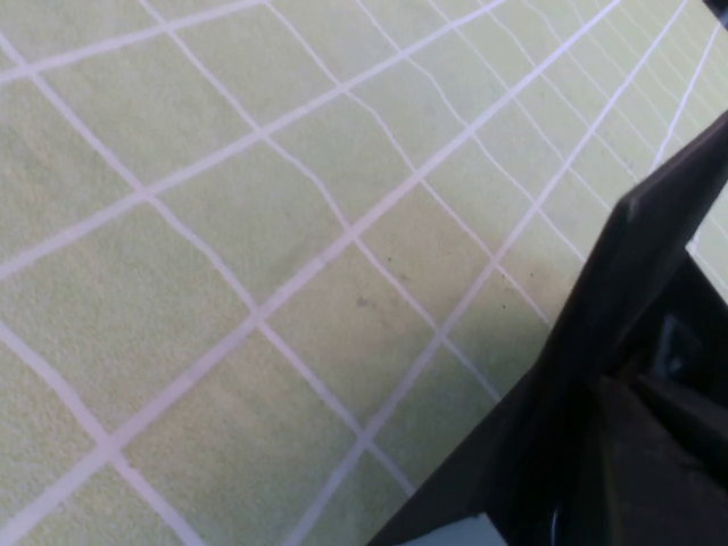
lens-to-surface at x=636, y=48 distance (inches): 17.4
lens-to-surface at x=150, y=162 distance (inches): 6.5
lens-to-surface at x=154, y=397 distance (inches): 5.4
lens-to-surface at x=189, y=223 distance (inches): 6.4
lens-to-surface at x=129, y=239 distance (inches): 6.0
lens-to-surface at x=72, y=385 distance (inches): 5.1
distance camera to the surface at x=402, y=294 (inches): 7.8
3D dist the surface at x=189, y=223 to the surface at x=154, y=397 (inches): 1.8
